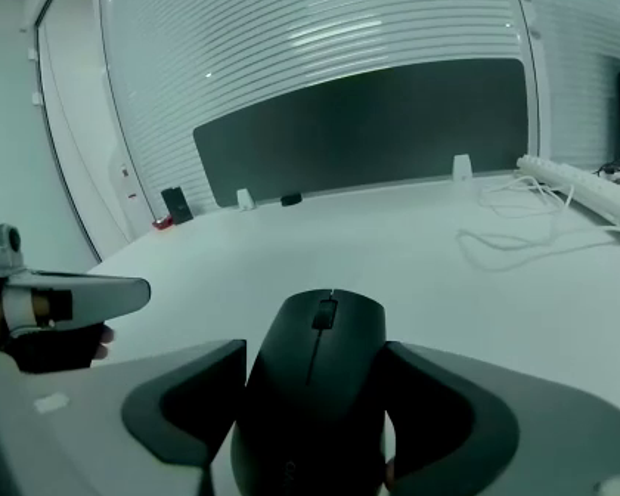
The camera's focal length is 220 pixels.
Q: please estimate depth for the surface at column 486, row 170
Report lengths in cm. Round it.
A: 38 cm
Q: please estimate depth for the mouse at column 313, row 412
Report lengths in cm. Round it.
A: 8 cm
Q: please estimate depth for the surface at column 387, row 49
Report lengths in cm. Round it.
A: 35 cm
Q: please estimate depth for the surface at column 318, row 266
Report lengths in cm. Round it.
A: 27 cm
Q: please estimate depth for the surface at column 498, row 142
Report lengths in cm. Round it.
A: 35 cm
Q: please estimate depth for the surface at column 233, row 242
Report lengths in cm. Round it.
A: 41 cm
